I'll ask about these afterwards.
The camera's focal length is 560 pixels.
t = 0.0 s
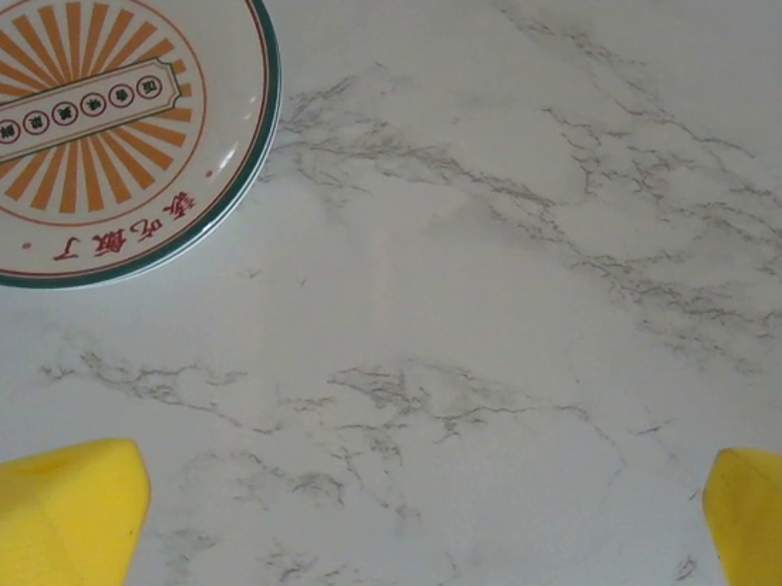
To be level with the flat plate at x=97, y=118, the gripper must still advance 21 centimeters.
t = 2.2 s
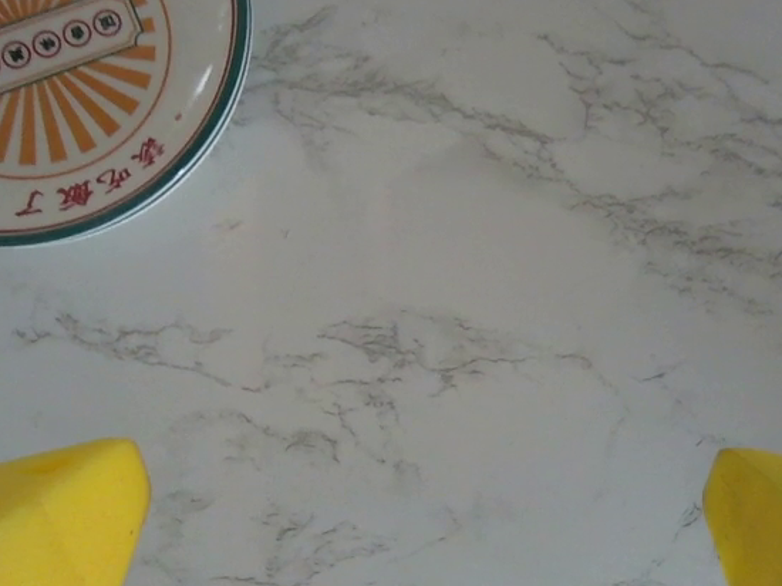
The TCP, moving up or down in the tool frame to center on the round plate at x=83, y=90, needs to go 3 centimeters up.
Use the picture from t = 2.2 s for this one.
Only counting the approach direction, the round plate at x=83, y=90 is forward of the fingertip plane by 19 centimeters.
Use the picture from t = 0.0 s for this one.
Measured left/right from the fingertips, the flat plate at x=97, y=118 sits 17 centimeters left.
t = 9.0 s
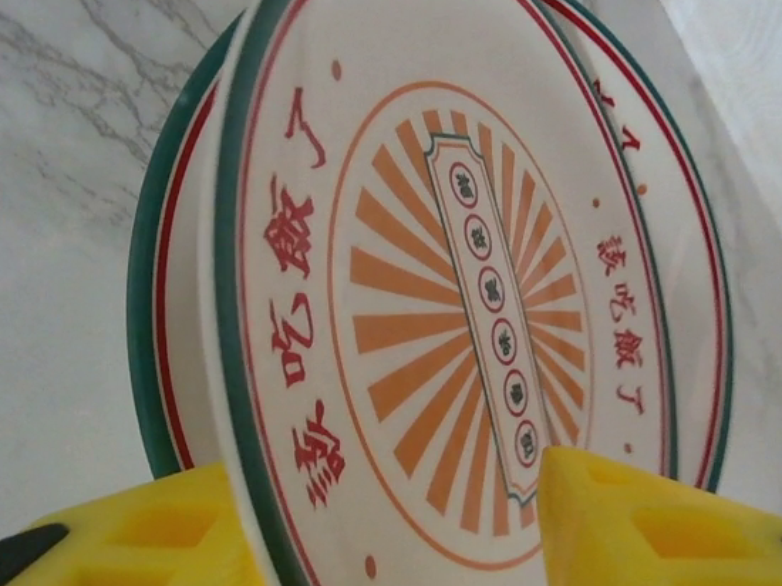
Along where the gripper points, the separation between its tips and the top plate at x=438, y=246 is 7 centimeters.
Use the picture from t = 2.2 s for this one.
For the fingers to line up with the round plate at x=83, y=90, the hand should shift 16 centimeters left.
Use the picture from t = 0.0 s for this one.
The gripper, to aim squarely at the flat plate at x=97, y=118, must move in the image up.
